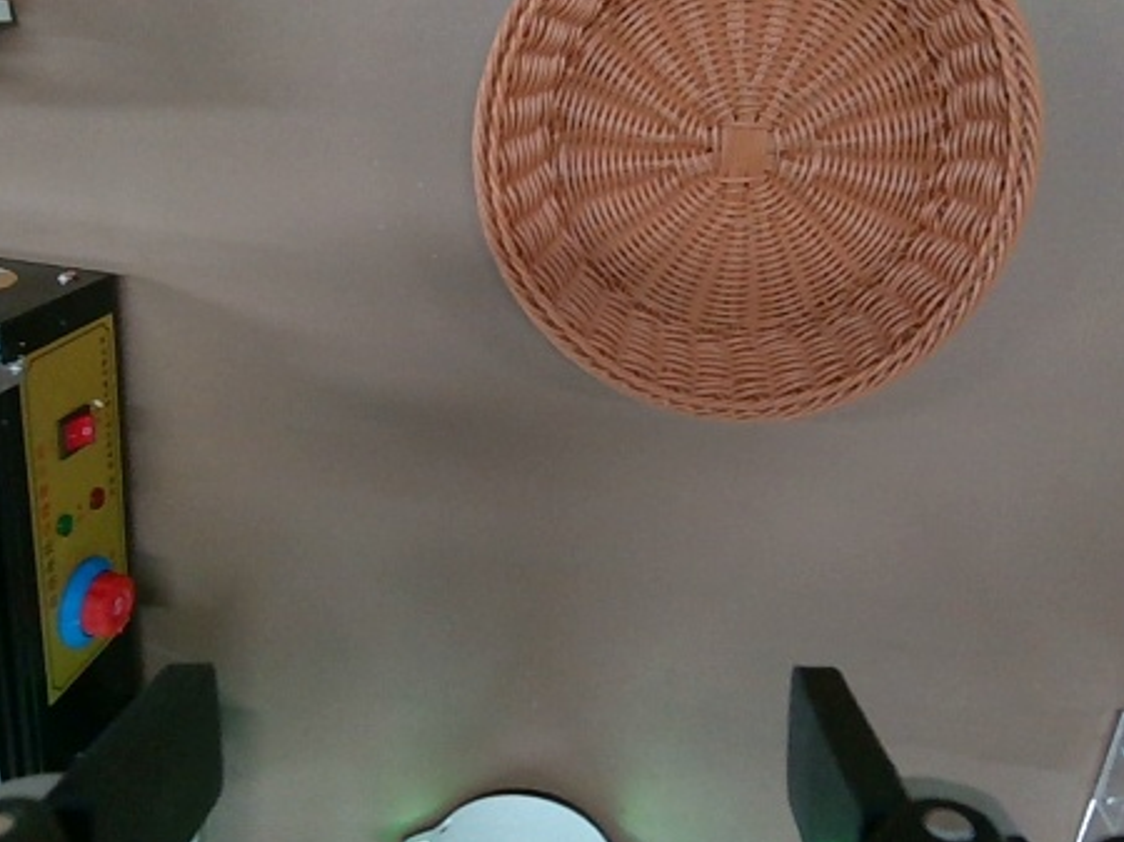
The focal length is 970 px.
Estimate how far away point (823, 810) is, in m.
0.12
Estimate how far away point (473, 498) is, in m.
0.65
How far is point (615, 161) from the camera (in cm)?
55.6
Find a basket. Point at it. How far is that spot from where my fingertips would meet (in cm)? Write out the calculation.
Where the fingertips would meet: at (511, 680), depth ≈ 16.3 cm
Basket: at (758, 101), depth ≈ 53.3 cm
Ahead = object depth - fingertip depth = 53.3 - 16.3 = 37.0 cm
Right of the fingertips ≈ 10.8 cm
Down from the fingertips ≈ -20.1 cm
Straight-line distance = sqrt(ahead^2 + right^2 + down^2) = sqrt(37.0^2 + 10.8^2 + (-20.1)^2) = 43.5 cm
